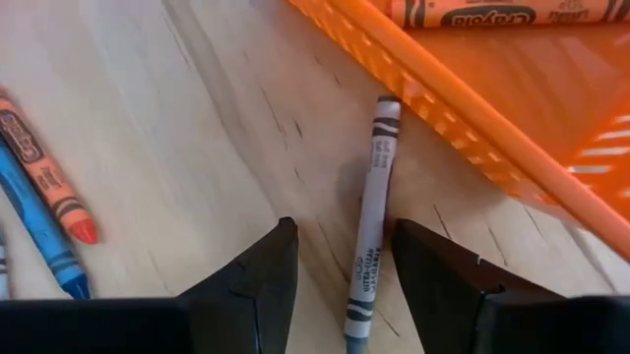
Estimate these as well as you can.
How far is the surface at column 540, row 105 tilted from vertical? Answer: 80 degrees
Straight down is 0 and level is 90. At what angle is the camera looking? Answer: 11 degrees
